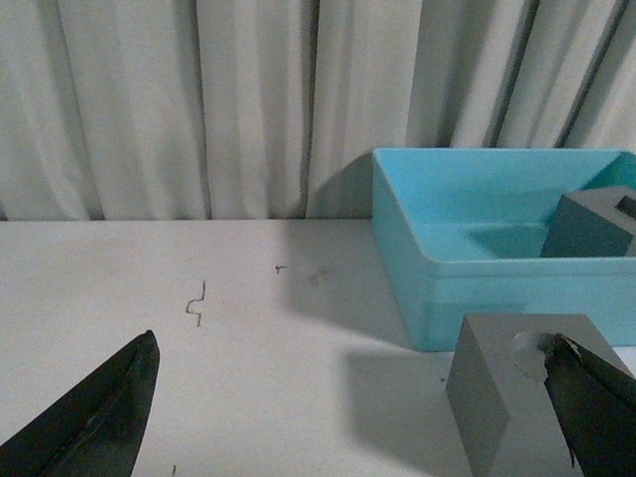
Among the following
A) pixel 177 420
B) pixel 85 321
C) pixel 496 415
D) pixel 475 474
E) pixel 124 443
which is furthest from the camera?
pixel 85 321

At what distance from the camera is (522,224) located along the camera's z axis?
626 millimetres

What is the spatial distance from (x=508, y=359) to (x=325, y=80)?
33.9 centimetres

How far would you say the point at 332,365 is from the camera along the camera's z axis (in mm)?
409

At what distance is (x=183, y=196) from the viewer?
23.34 inches

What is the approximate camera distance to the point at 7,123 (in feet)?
1.685

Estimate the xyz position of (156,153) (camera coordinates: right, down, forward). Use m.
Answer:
(-0.189, -0.100, 0.552)

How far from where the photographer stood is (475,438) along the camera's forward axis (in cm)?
32.4

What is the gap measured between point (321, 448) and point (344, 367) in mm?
81

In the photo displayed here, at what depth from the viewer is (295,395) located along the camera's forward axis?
38.0 cm

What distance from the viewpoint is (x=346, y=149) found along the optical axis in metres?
0.563

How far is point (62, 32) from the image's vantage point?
0.481 meters

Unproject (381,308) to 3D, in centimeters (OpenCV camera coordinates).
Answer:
(6.3, 6.9, 47.7)

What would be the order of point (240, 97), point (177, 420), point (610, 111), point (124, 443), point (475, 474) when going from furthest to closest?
point (610, 111) > point (240, 97) > point (177, 420) > point (475, 474) > point (124, 443)

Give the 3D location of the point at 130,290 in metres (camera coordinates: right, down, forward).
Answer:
(-0.195, 0.054, 0.489)

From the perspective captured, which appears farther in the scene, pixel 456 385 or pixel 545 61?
pixel 545 61

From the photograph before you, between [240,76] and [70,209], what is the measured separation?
0.918 ft

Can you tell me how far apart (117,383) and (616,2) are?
62.1 centimetres

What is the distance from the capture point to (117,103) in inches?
20.07

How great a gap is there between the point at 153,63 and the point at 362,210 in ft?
0.992

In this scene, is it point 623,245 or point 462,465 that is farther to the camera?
point 623,245

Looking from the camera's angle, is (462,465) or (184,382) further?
(184,382)

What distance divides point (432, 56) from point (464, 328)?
12.80 inches
